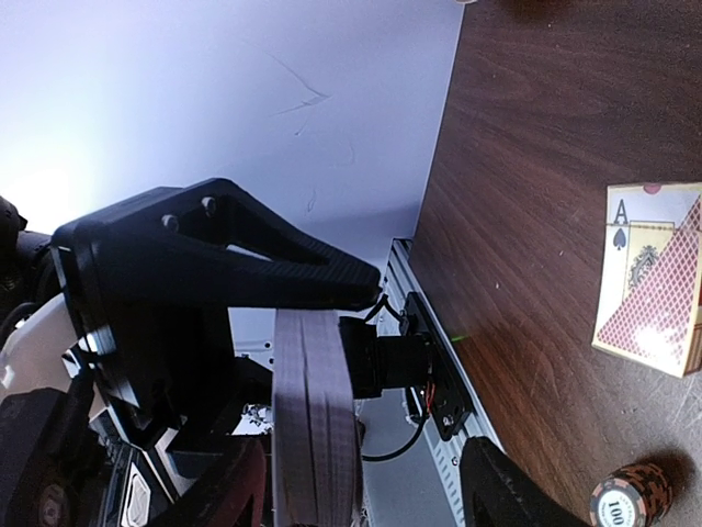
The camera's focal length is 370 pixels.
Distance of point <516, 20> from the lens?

27.0 centimeters

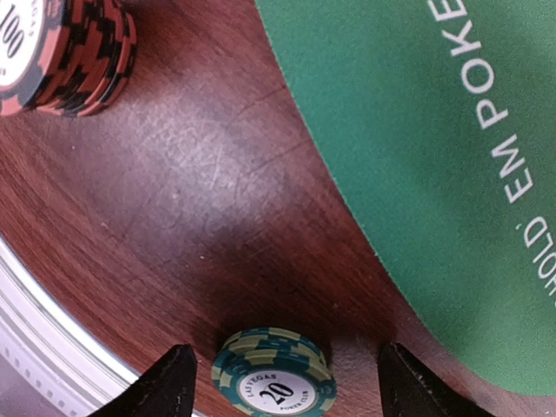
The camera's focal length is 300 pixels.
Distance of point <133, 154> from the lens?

8.0 centimeters

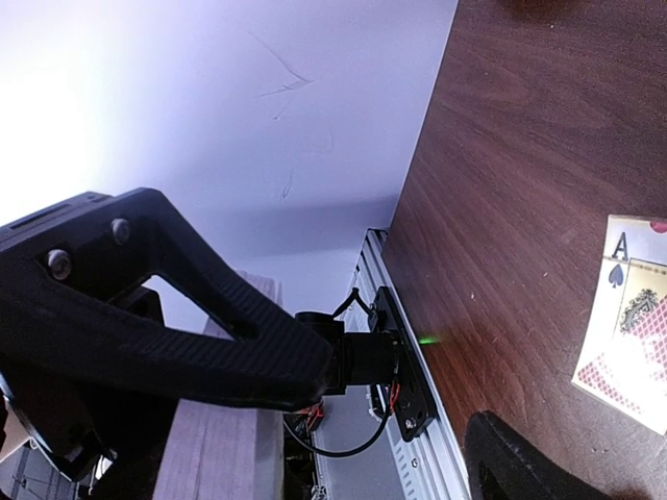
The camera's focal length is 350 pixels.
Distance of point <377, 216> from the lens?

54.8 centimeters

